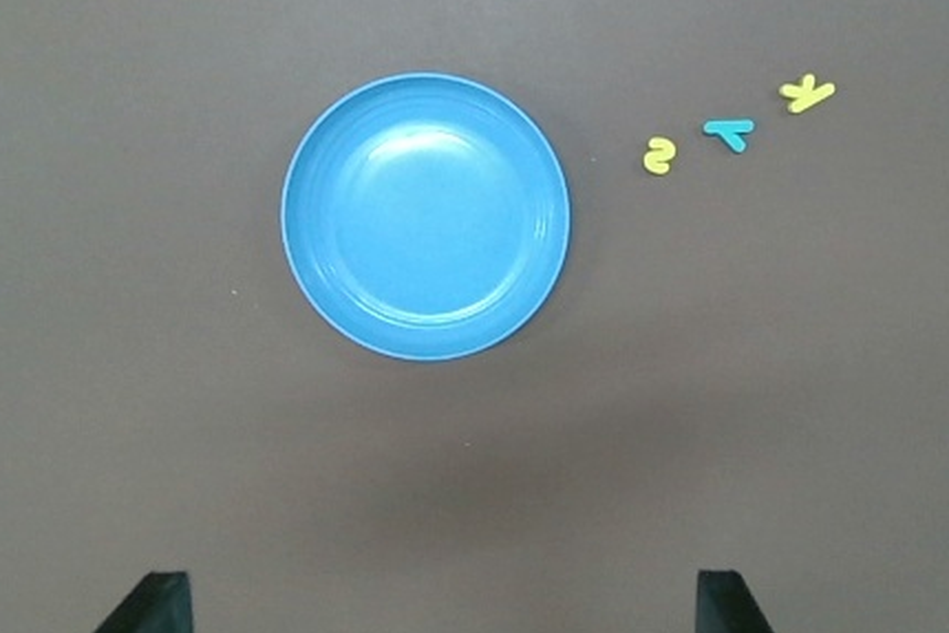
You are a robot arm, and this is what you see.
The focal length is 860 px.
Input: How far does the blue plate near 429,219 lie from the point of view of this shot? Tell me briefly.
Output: The blue plate near 429,219 sits about 603 mm away.
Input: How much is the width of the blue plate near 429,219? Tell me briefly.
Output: I'd put it at 197 mm.
